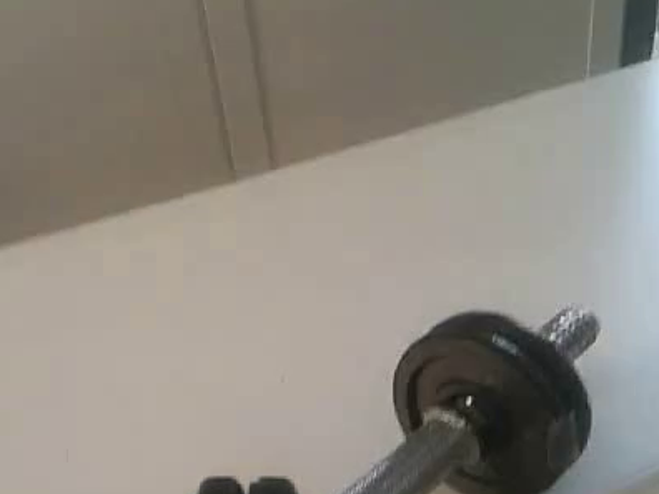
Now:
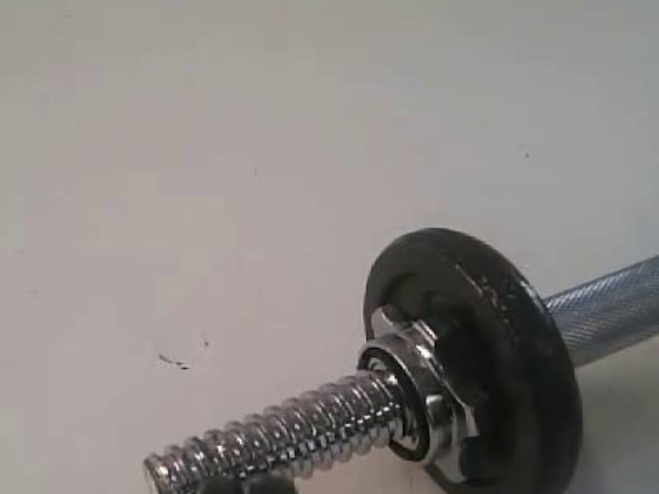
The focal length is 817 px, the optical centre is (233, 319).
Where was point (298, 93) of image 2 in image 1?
[91, 366]
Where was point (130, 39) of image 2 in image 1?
out of view
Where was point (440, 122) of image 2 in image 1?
[211, 363]
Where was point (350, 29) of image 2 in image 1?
[124, 289]
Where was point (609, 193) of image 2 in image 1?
[348, 397]
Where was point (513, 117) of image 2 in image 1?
[266, 343]
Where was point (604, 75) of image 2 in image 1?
[328, 286]
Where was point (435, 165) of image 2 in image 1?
[213, 407]
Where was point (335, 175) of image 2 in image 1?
[135, 439]
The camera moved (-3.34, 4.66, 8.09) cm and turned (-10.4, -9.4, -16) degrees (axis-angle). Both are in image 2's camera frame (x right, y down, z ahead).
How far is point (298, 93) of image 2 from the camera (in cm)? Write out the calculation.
Same point in image 1: (91, 366)
Lens distortion: small
Corrected for the turn = (91, 366) rotated by (10.4, 9.4, 16) degrees = (238, 197)
Disparity in y = 197 - 93 = 104 px
Pixels from centre = 197 - 319 = -122 px
Depth = (focal length * move down - pixels from centre * move ahead) / disparity = (817 * 4.66 - (-122) * 8.09) / 104 = (3807.22 - (-986.98)) / 104 = 4794.2 / 104 = 46.1 cm
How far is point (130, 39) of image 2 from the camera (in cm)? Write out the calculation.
Same point in image 1: out of view, so can't triangulate
Depth by eye ≈ 53.5 cm
